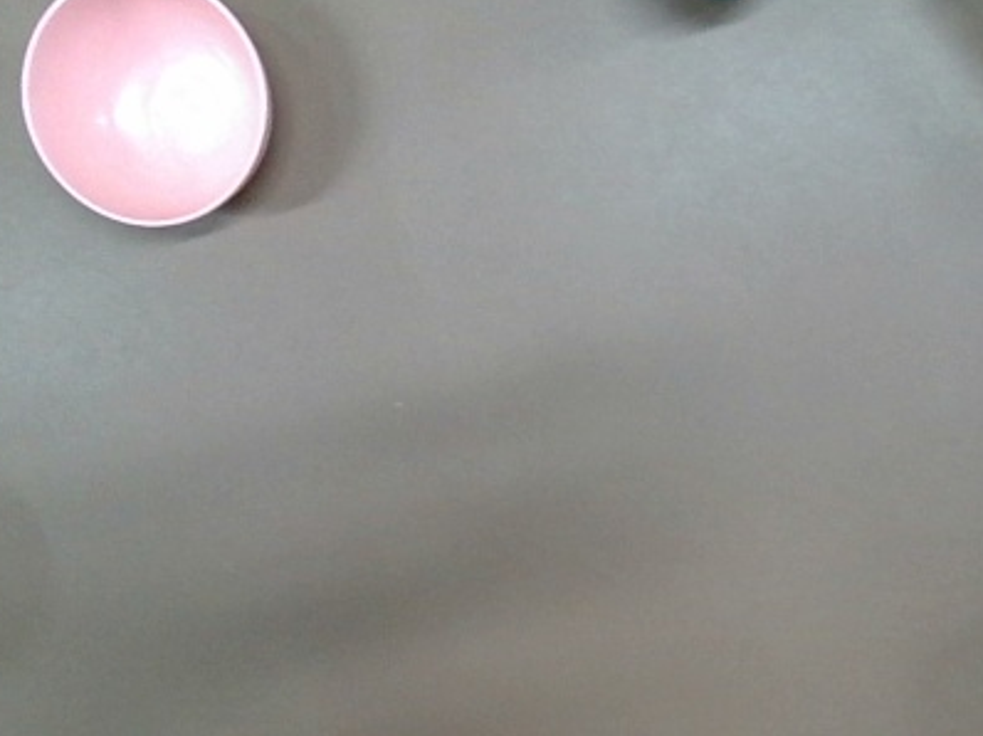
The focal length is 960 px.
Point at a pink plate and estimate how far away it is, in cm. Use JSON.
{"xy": [146, 100], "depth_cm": 55.6}
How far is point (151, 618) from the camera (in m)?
0.635
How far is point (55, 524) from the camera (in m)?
0.624
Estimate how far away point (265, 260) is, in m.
0.588
